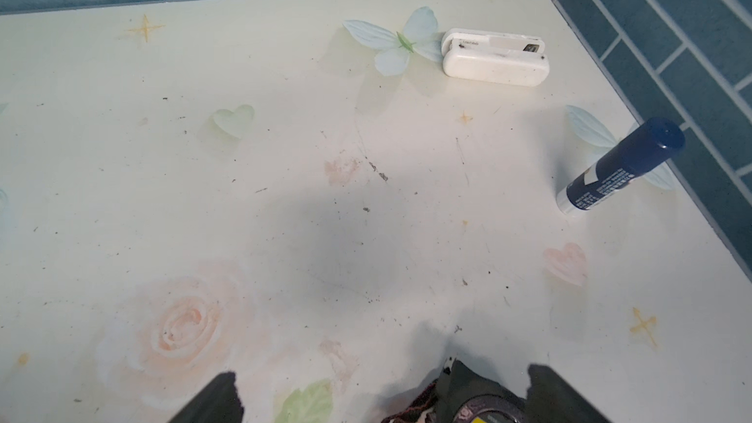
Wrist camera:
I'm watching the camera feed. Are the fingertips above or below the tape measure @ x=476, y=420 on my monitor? In the image, the fingertips are above the tape measure @ x=476, y=420.
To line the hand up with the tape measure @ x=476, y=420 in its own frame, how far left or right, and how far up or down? It's 5.3 centimeters right and 9.3 centimeters down.
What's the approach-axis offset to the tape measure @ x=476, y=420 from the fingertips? 4.6 centimeters.
